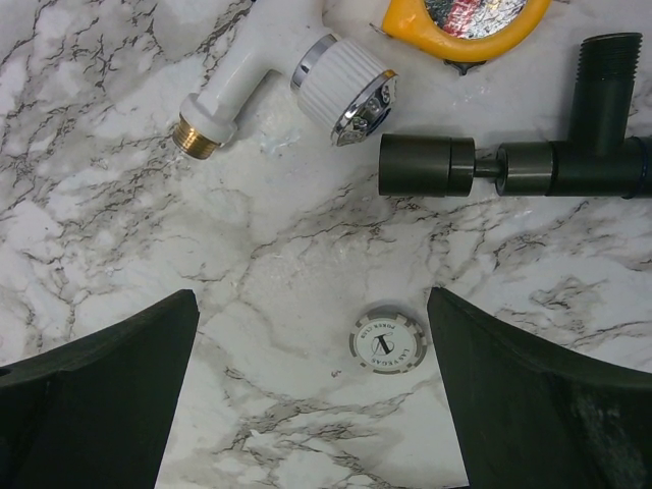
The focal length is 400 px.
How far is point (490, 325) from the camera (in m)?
0.104
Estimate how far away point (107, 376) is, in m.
0.090
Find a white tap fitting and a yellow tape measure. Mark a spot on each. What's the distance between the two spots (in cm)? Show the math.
White tap fitting: at (344, 89), depth ≈ 15.3 cm
Yellow tape measure: at (460, 31), depth ≈ 15.4 cm
Difference in the image plane ≈ 5.1 cm
Depth difference = 15.4 - 15.3 = 0.1 cm
Total distance = √(difference in the image plane² + depth difference²) = √(5.1² + 0.1²) = 5.1 cm
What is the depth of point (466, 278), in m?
0.211
